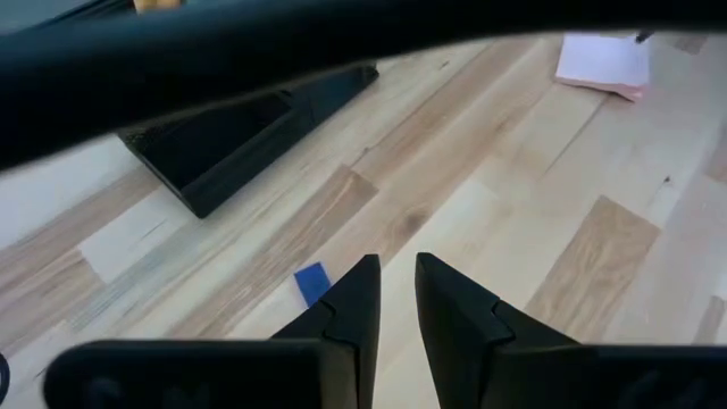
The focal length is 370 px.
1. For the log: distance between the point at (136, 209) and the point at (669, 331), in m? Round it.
0.38 metres.
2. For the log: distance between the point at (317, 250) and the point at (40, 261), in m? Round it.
0.20 metres.
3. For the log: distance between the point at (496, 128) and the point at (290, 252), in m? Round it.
0.21 metres.
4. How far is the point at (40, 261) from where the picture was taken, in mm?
256 millimetres.
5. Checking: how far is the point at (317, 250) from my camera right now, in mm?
263 millimetres.
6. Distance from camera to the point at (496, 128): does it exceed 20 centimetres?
Yes.
